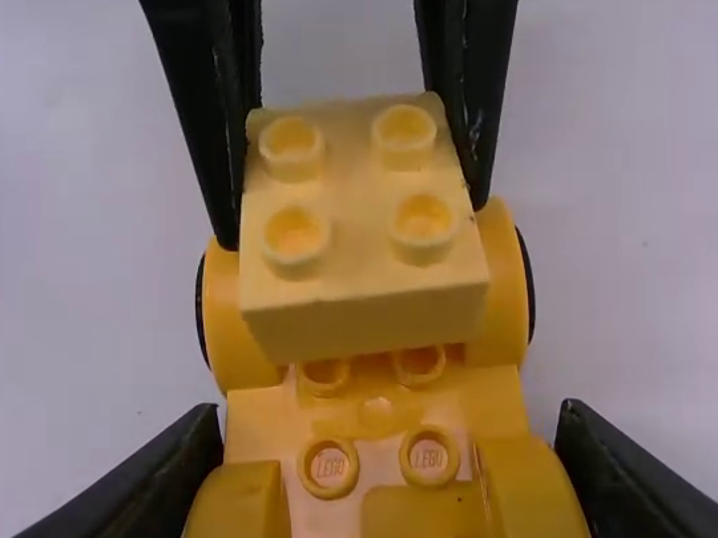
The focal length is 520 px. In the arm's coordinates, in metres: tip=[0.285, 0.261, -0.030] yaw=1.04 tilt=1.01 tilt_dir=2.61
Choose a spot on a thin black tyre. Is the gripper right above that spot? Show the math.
Thin black tyre: pixel (529, 282)
Where the gripper would land: (392, 432)
Gap right in the picture ≈ 0.025 m
Gap up in the picture ≈ 0.024 m
Picture right, in the arm's axes = (cos(yaw), sin(yaw)) = (cos(1.04), sin(1.04)) = (0.506, 0.862)
Picture up, in the arm's axes = (-sin(yaw), cos(yaw)) = (-0.862, 0.506)
Move = gap right · picture right + gap up · picture up = 0.025 · (0.506, 0.862) + 0.024 · (-0.862, 0.506) = (-0.008, 0.034) m
Goal = tip + move = (0.285, 0.261) + (-0.008, 0.034) = (0.277, 0.295) m
Distance to move = √((-0.008)² + 0.034²) = 0.035 m
Lined up (within 0.02 m)? 0.035 ≥ 0.02, so no
